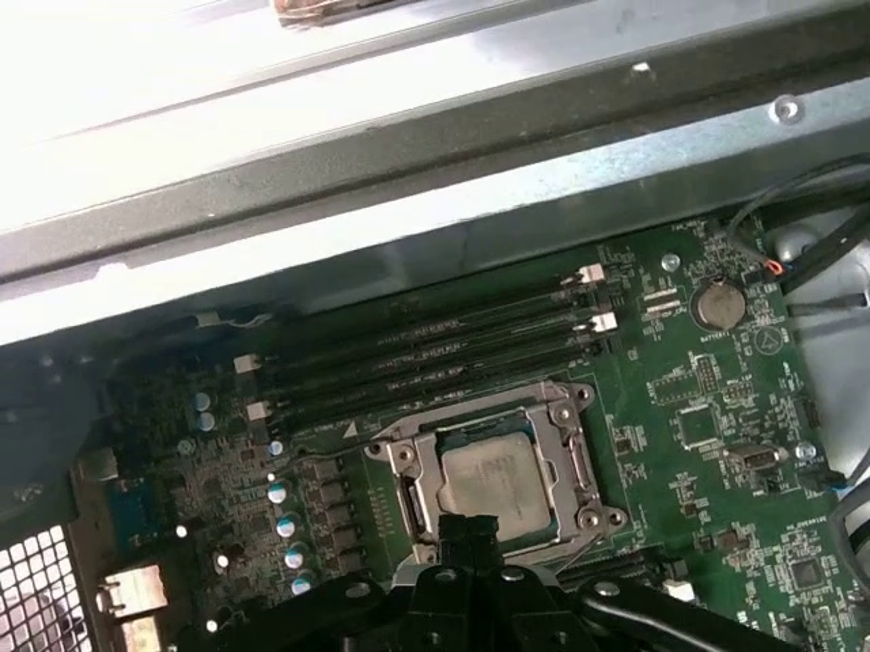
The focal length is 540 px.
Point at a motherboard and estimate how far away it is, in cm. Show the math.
Position in the image: (605, 397)
Opposite edges: (111, 427), (818, 436)
Size in pixels = √((818 - 111)² + (436 - 427)²) = 707 px
Actual size ≈ 30.7 cm
Distance from the camera = focal length × actual size / size in pixels = 540 × 30.7 / 707 = 23.4 cm
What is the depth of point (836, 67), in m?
0.09
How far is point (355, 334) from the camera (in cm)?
23.8
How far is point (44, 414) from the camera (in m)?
0.17
